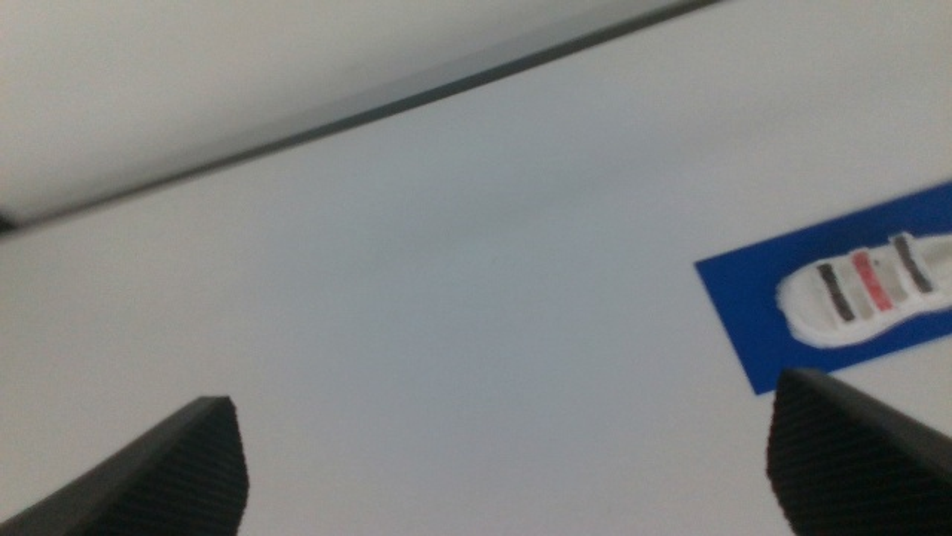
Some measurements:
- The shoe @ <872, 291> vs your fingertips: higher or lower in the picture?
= higher
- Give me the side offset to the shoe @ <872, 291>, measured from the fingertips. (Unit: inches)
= 9.7 to the right
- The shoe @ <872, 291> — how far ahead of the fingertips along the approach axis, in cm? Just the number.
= 29.0
